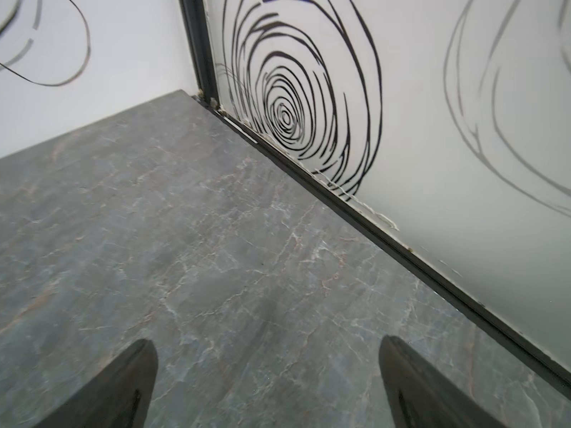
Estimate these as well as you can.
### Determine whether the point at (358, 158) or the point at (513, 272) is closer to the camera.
the point at (513, 272)

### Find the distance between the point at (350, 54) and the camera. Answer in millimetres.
243 mm

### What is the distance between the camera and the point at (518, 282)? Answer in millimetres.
221 mm

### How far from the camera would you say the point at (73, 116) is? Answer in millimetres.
360 mm

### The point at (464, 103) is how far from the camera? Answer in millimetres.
193 mm

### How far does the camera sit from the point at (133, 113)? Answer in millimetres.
400 mm

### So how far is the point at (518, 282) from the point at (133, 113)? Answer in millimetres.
546 mm

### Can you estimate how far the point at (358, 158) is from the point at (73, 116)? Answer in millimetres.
441 mm

